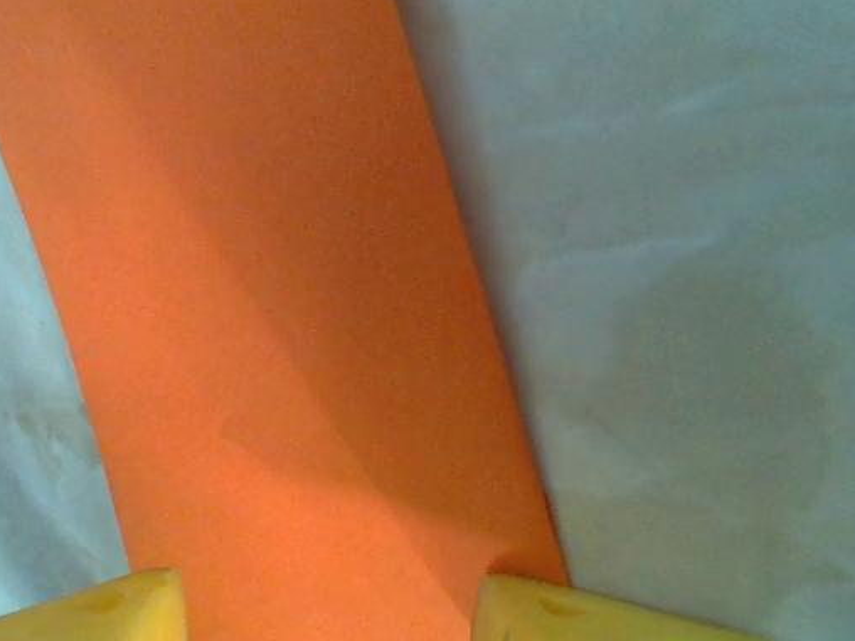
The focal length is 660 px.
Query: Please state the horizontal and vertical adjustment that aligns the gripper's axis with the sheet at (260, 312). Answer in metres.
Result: Shift 0.013 m left and 0.033 m up.
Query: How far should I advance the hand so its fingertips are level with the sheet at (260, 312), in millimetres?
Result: Something like 27 mm.
